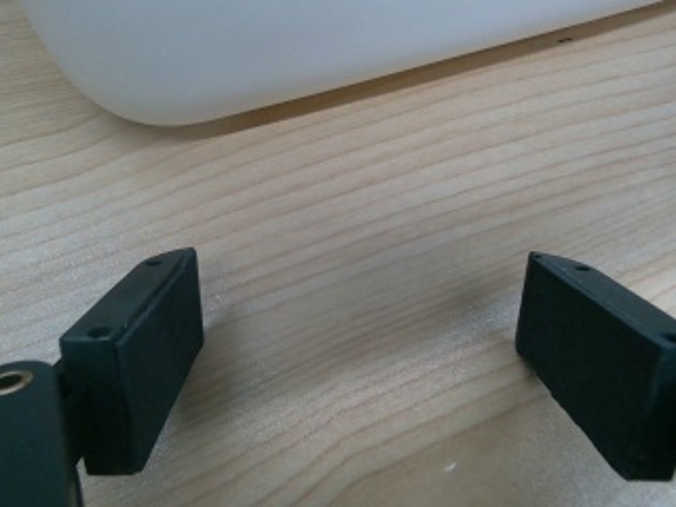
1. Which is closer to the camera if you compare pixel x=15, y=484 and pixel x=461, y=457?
pixel x=15, y=484
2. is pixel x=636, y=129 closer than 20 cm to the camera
yes
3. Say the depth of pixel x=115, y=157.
around 12.9 cm
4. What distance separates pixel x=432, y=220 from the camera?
around 12.4 cm
